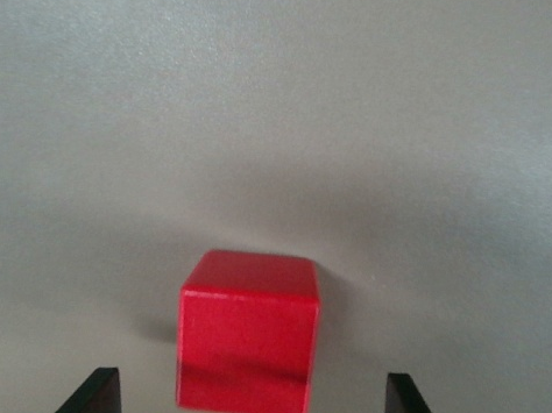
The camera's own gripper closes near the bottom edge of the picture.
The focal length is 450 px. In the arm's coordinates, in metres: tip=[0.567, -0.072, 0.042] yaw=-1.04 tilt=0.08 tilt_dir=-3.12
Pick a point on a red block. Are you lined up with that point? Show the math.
Red block: at (246, 335)
Where the gripper would land: (253, 398)
Error right in the picture ≈ -0.001 m
Error up in the picture ≈ 0.025 m
Picture right, in the arm's axes = (cos(yaw), sin(yaw)) = (cos(-1.04), sin(-1.04)) = (0.506, -0.862)
Picture up, in the arm's axes = (-sin(yaw), cos(yaw)) = (0.862, 0.506)
Move = error right * picture right + error up * picture up = -0.001 * (0.506, -0.862) + 0.025 * (0.862, 0.506) = (0.021, 0.014) m
New position = tip + move = (0.567, -0.072) + (0.021, 0.014) = (0.588, -0.058) m
Length of the move = sqrt(0.021^2 + 0.014^2) = 0.025 m
Lined up (within 0.02 m)? 0.025 >= 0.02, so no
